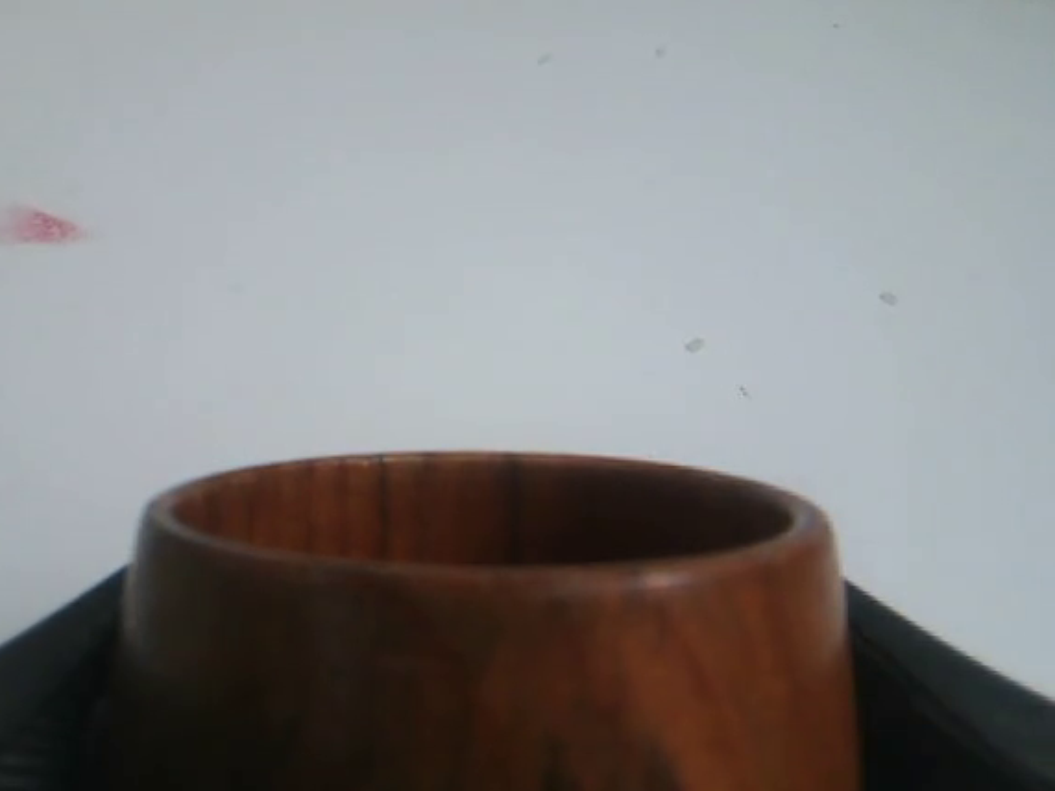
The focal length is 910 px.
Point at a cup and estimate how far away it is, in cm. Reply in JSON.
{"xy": [483, 647], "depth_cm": 6.7}
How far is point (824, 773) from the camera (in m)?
0.08
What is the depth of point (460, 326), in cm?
22.0
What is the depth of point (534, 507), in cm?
13.8
